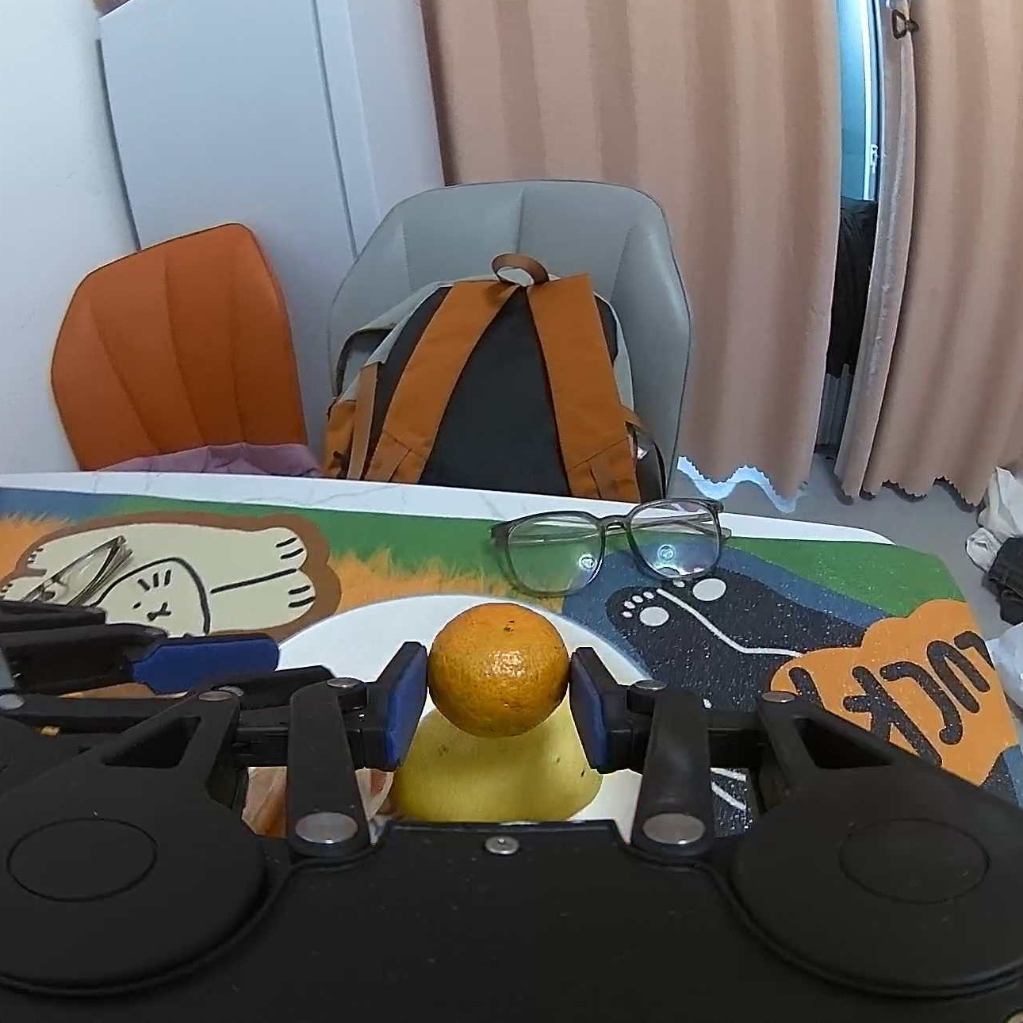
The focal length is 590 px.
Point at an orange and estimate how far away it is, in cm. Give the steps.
Position in the image: (500, 663)
Endpoints: (498, 603), (498, 737)
Apparent size = 737 − 603 = 134 px
Physical size ≈ 3.4 cm
Distance from the camera = focal length × physical size / apparent size = 590 × 3.4 / 134 = 15.0 cm
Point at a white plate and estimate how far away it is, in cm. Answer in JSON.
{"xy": [358, 641], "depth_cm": 26.3}
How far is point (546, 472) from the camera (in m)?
0.577
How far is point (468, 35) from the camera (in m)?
0.977
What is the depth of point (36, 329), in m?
0.756
